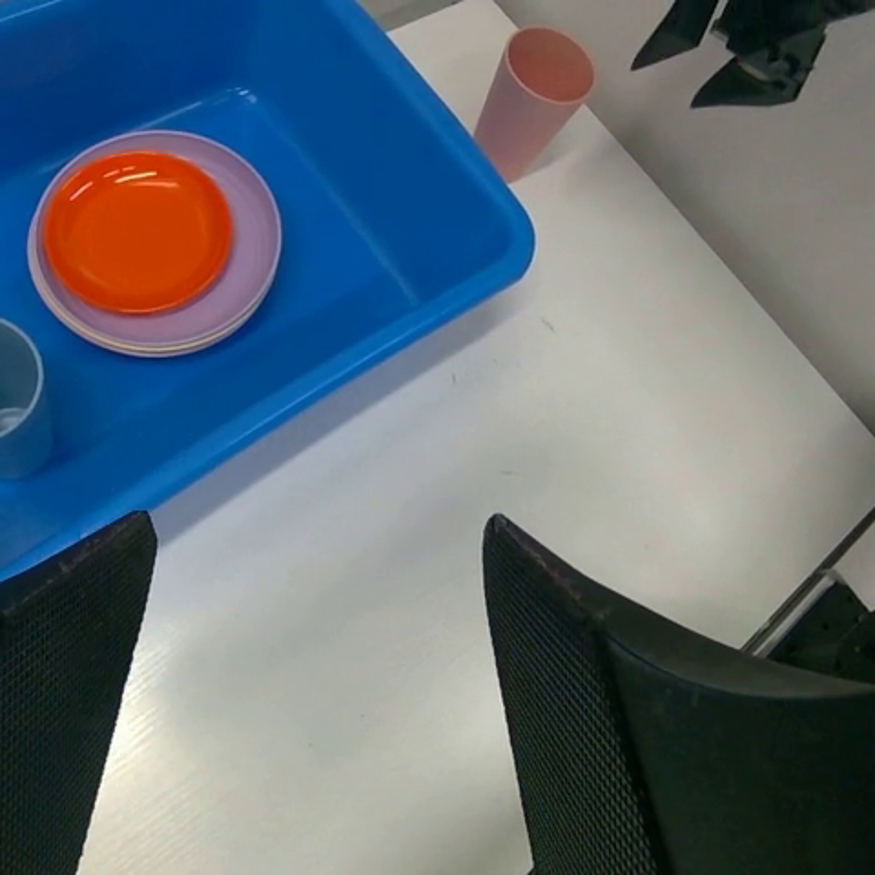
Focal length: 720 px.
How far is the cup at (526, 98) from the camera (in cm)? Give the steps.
Actual size: about 7.4 cm
Edge pixels: (497, 75), (561, 127)
Apparent size = sqrt((561 - 497)^2 + (127 - 75)^2) = 82 px
Depth = focal length * actual size / apparent size = 720 * 7.4 / 82 = 65.0 cm
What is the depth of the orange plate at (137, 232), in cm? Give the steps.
Actual size: about 15.0 cm
Edge pixels: (44, 232), (232, 232)
Apparent size = 232 - 44 = 188 px
Depth = focal length * actual size / apparent size = 720 * 15.0 / 188 = 57.4 cm
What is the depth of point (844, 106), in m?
0.620
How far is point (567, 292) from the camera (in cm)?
71.0
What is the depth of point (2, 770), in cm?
8.5
